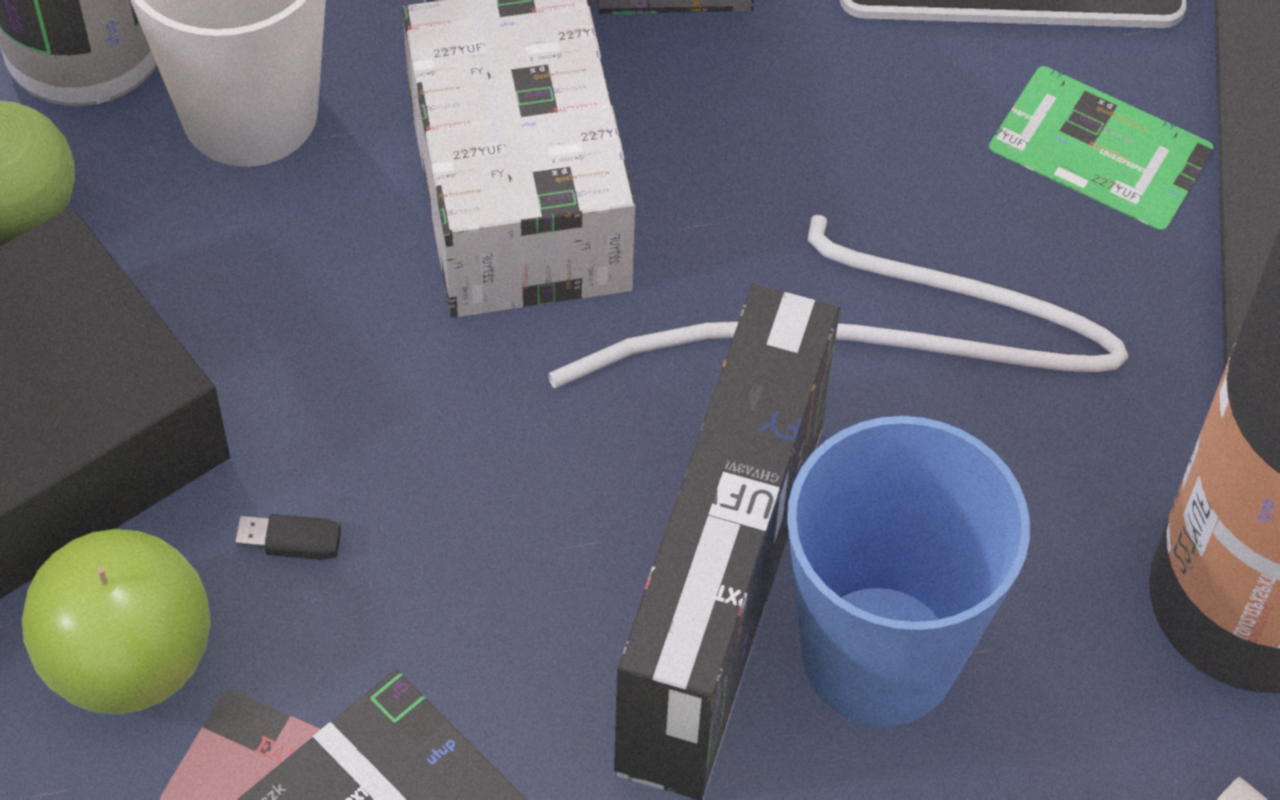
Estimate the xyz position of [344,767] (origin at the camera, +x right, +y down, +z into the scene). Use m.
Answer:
(-0.091, 0.114, 0.864)

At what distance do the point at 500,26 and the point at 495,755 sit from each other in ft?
1.023

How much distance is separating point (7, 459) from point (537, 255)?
0.231 metres

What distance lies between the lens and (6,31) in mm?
1198

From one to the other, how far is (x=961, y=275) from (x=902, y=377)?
5.9 centimetres

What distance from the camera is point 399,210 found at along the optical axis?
3.967ft

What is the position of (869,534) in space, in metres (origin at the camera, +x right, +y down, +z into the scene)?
(0.089, 0.052, 1.085)

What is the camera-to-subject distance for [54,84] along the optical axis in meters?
1.215

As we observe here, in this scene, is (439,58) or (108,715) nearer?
(108,715)

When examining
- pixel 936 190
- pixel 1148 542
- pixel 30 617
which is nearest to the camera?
pixel 30 617

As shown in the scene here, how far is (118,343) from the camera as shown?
110.4cm

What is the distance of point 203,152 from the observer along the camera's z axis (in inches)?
48.06

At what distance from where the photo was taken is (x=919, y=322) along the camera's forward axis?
1.185 metres

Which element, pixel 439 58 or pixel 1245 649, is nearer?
pixel 1245 649

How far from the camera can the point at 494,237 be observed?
44.71 inches

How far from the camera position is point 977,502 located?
1044 mm

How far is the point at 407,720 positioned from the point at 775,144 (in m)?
0.437

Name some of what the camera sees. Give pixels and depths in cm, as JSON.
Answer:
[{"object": "plug", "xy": [290, 536], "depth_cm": 111.5}]
